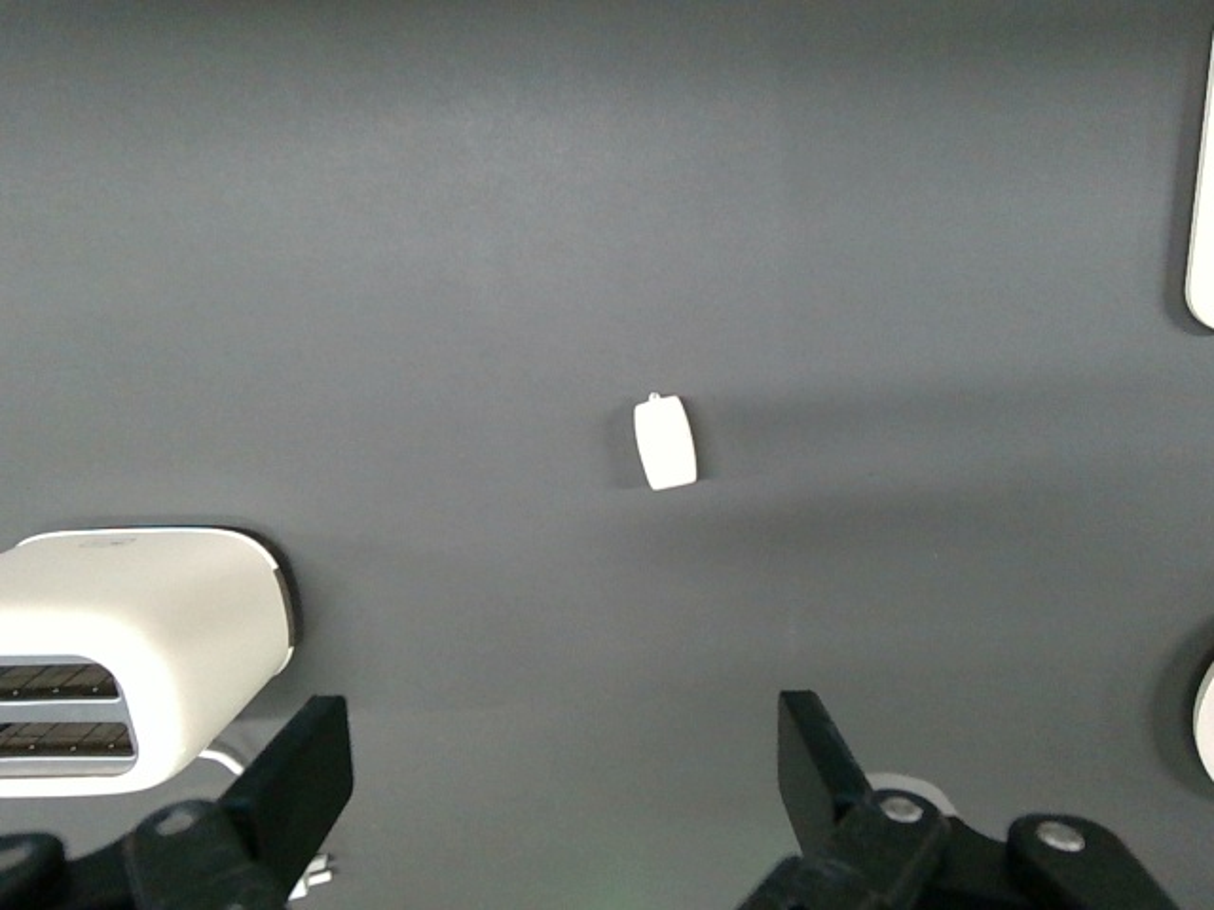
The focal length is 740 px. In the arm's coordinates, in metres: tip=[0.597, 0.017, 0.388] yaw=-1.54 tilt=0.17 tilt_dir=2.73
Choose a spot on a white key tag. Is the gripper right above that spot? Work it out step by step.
White key tag: pixel (666, 442)
Spot straight below the gripper: (635, 427)
Gap right in the image: about 0.022 m
Gap up in the image: about -0.010 m
Image right, in the arm's axes = (cos(yaw), sin(yaw)) = (cos(-1.54), sin(-1.54)) = (0.031, -1.000)
Image up, in the arm's axes = (-sin(yaw), cos(yaw)) = (1.000, 0.031)
Move = gap right * image right + gap up * image up = 0.022 * (0.031, -1.000) + (-0.010) * (1.000, 0.031) = (-0.009, -0.022) m
Target = tip + move = (0.597, 0.017) + (-0.009, -0.022) = (0.588, -0.005) m
Length of the move = sqrt((-0.009)^2 + (-0.022)^2) = 0.024 m
Lined up (within 0.02 m)? 0.024 >= 0.02, so no
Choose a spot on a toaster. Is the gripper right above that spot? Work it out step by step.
Toaster: pixel (133, 645)
Spot straight below the gripper: (635, 427)
Gap right in the image: about -0.296 m
Gap up in the image: about -0.104 m
Image right, in the arm's axes = (cos(yaw), sin(yaw)) = (cos(-1.54), sin(-1.54)) = (0.031, -1.000)
Image up, in the arm's axes = (-sin(yaw), cos(yaw)) = (1.000, 0.031)
Move = gap right * image right + gap up * image up = -0.296 * (0.031, -1.000) + (-0.104) * (1.000, 0.031) = (-0.113, 0.293) m
Target = tip + move = (0.597, 0.017) + (-0.113, 0.293) = (0.484, 0.310) m
Length of the move = sqrt((-0.113)^2 + 0.293^2) = 0.314 m
Lined up (within 0.02 m)? 0.314 >= 0.02, so no
